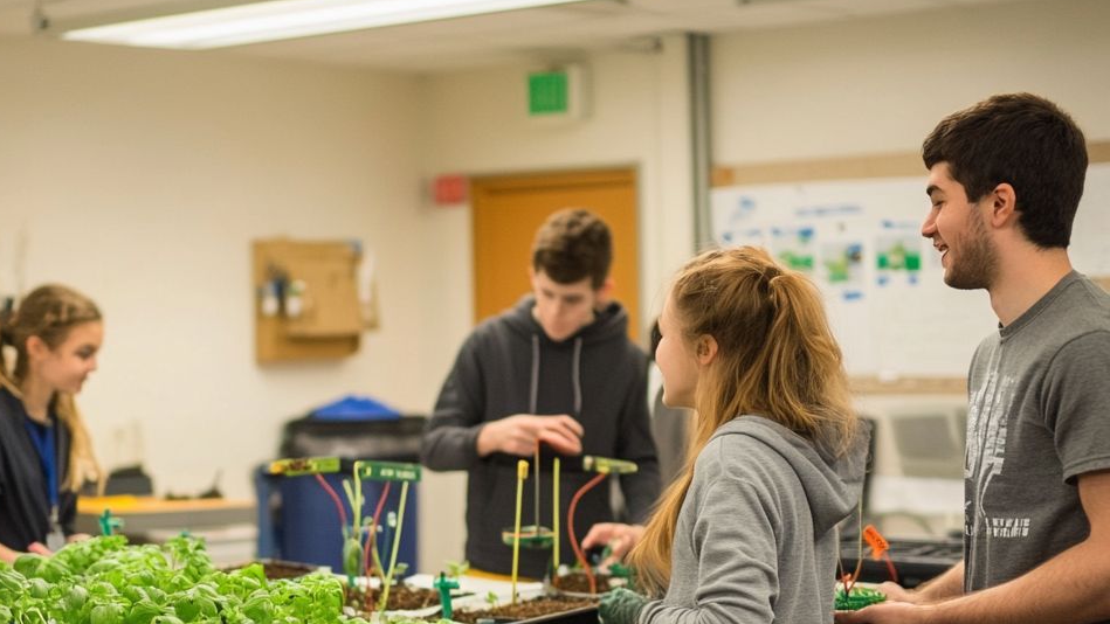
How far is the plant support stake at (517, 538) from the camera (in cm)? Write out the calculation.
Edge pixels: (523, 460), (514, 602)
True span ≈ 31.1 cm
Apparent span = √((523 - 514)² + (602 - 460)²) = 142 px
Focal length ≈ 1810 px
Depth = focal length × true span / apparent span = 1810 × 31.1 / 142 = 396.4 cm
